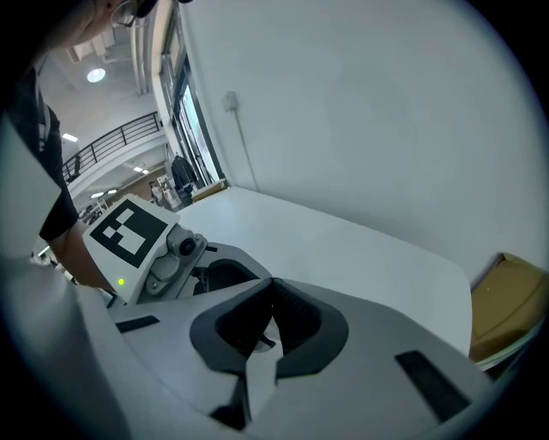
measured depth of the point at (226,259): 143 millimeters
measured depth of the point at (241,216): 492 millimeters
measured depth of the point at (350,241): 258 millimeters
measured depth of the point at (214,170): 1803 millimeters
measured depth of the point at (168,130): 2631 millimeters
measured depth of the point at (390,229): 326 millimeters
